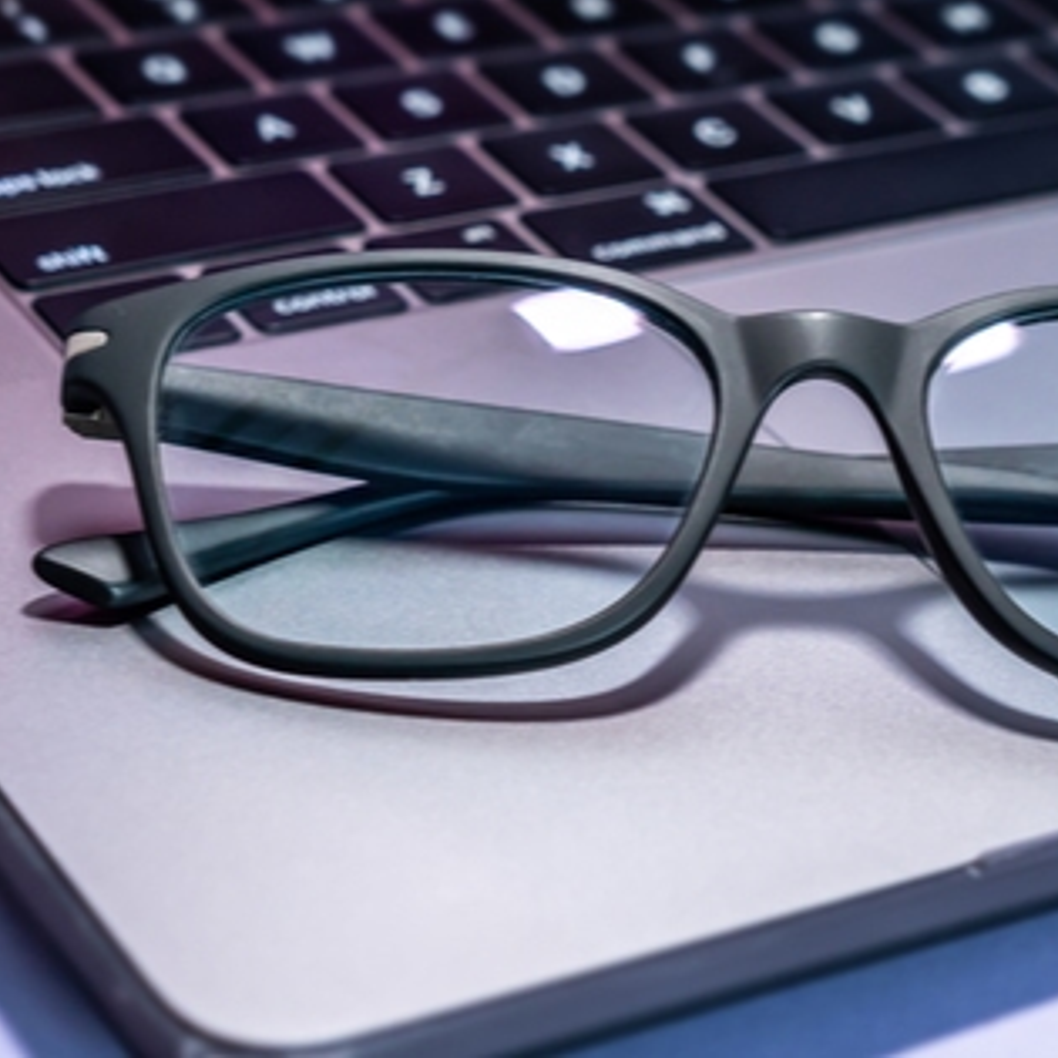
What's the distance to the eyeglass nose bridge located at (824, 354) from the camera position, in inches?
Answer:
14.9 in
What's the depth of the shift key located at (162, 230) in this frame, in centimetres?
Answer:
42.9 cm
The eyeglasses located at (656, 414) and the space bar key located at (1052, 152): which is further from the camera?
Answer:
The space bar key
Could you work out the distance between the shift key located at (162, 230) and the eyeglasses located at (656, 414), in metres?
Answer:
0.070 m
